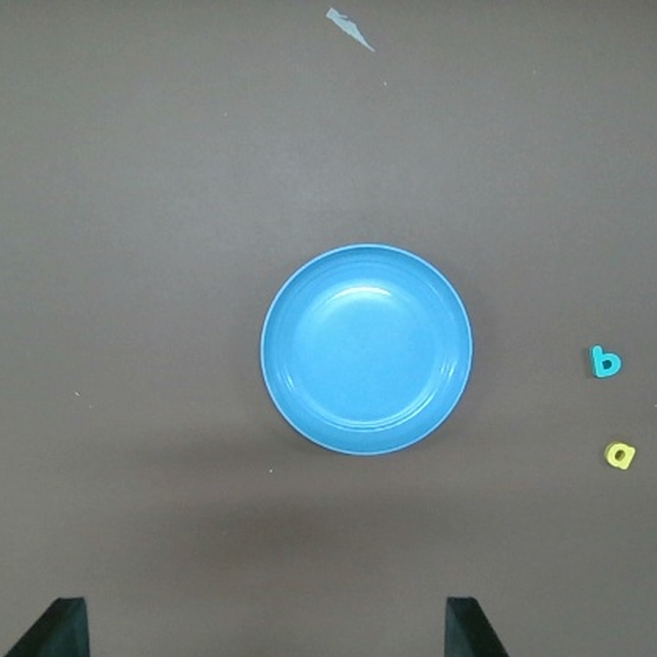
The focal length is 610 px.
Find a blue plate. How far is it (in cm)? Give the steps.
Location: (366, 340)
Opposite edges: (291, 424), (441, 275)
Span in pixels = √((441 − 291)² + (424 − 275)²) = 211 px
Physical span ≈ 19.7 cm
Depth = focal length × physical span / span in pixels = 610 × 19.7 / 211 = 57.0 cm
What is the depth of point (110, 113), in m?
0.55
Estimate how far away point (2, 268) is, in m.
0.57
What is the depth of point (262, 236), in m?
0.57
